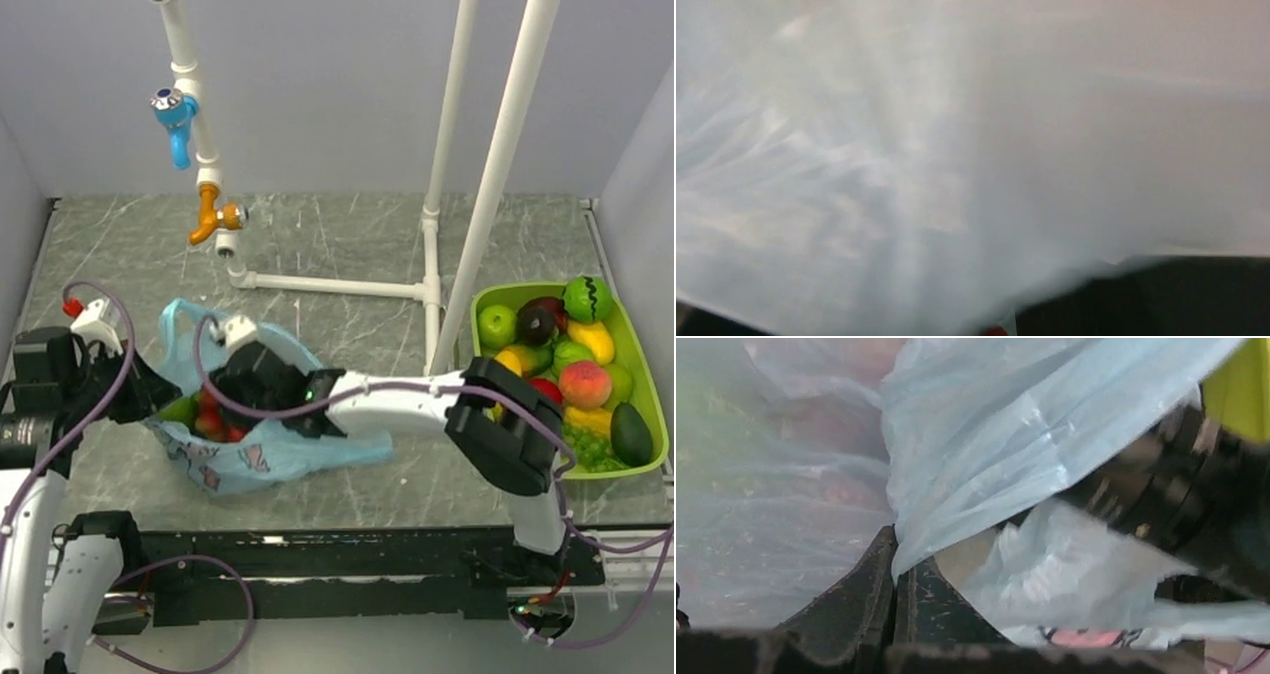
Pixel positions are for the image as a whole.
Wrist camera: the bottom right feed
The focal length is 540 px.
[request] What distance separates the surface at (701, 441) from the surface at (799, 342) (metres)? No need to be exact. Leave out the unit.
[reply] 0.07
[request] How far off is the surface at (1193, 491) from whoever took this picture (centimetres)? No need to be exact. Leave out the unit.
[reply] 20
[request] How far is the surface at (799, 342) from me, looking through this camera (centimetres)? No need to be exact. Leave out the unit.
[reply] 25
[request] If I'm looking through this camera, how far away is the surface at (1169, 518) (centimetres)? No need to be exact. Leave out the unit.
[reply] 20
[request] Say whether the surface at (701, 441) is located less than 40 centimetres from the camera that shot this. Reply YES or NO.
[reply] YES.
